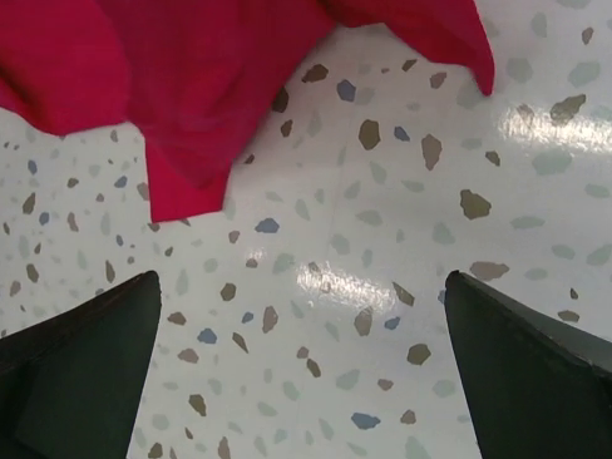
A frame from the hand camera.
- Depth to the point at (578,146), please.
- 25.8 centimeters
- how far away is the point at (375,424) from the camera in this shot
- 32.1 centimeters
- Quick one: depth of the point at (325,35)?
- 31.7 centimeters
